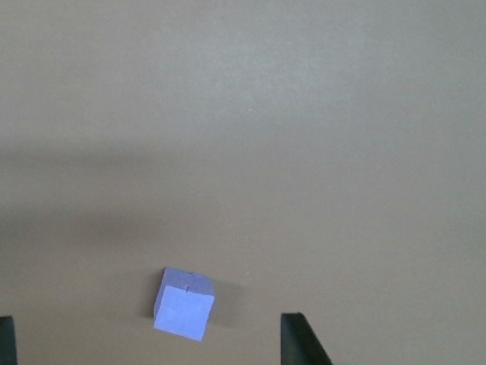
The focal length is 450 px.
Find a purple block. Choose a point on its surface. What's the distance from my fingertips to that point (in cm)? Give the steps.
Where the fingertips would meet: pixel (149, 320), depth ≈ 16.4 cm
Purple block: pixel (184, 299), depth ≈ 54.2 cm
Forward = object depth - fingertip depth = 54.2 - 16.4 = 37.8 cm
Right of the fingertips ≈ 1.8 cm
Down from the fingertips ≈ 11.3 cm
Straight-line distance = √(forward² + right² + down²) = √(37.8² + 1.8² + 11.3²) = 39.5 cm
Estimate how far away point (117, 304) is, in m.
0.60
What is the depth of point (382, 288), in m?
0.60
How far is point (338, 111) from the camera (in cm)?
57.2
